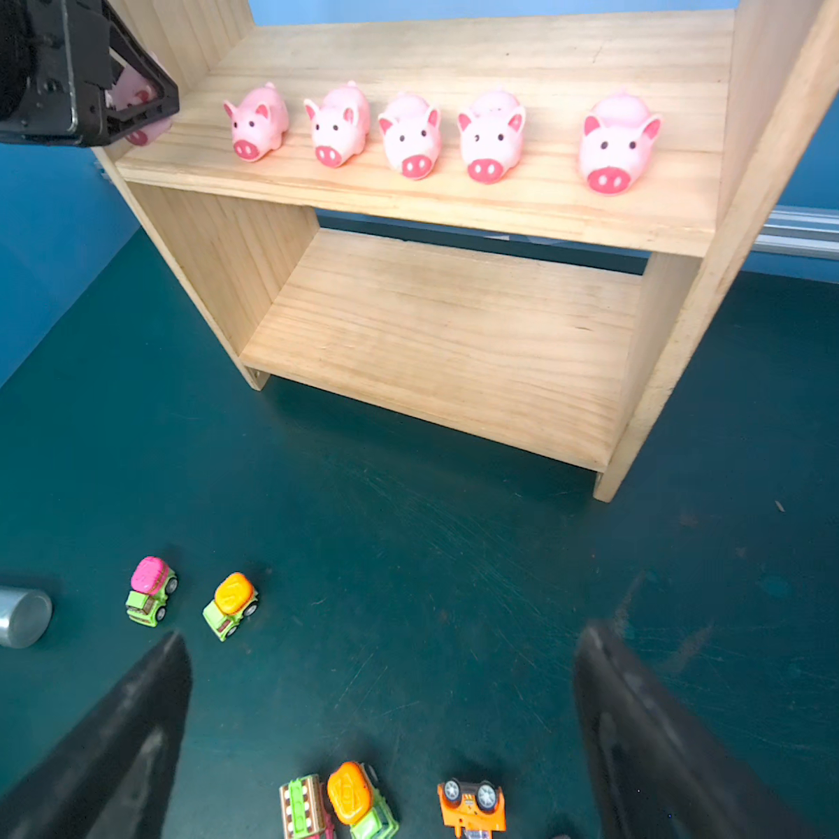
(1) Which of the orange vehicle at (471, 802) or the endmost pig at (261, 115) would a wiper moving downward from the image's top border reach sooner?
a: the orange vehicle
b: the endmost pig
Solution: b
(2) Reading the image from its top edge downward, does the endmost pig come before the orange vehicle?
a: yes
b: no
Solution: a
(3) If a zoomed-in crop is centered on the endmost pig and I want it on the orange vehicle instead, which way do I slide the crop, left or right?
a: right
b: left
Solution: a
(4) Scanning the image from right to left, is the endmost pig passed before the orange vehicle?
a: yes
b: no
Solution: b
